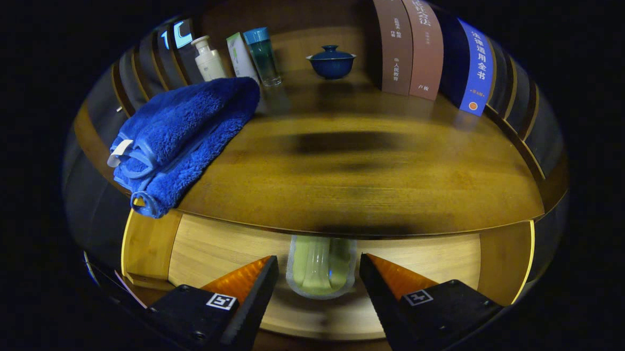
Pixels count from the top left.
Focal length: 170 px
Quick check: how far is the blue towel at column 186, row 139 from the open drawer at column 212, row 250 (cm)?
18.5
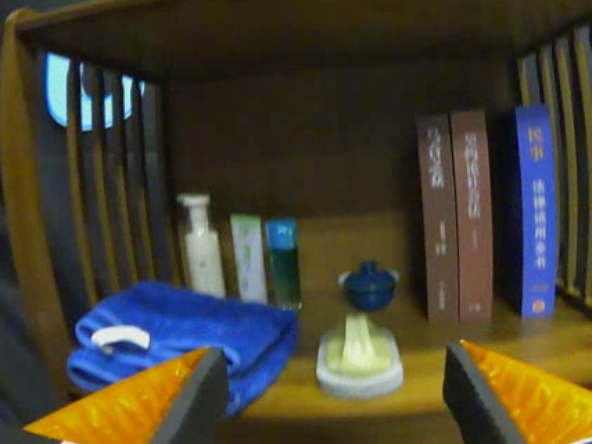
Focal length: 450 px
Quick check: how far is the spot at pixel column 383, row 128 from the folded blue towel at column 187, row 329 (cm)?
39.9
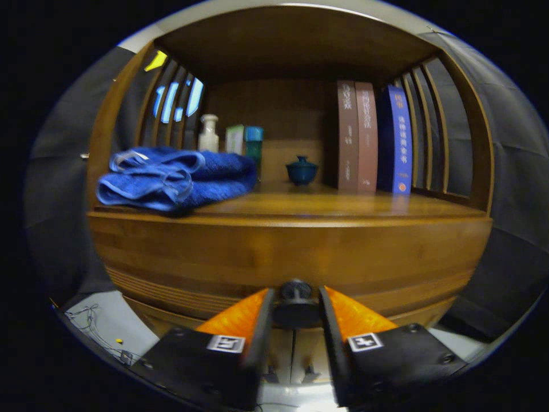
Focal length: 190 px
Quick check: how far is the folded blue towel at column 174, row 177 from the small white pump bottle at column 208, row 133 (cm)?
27.3
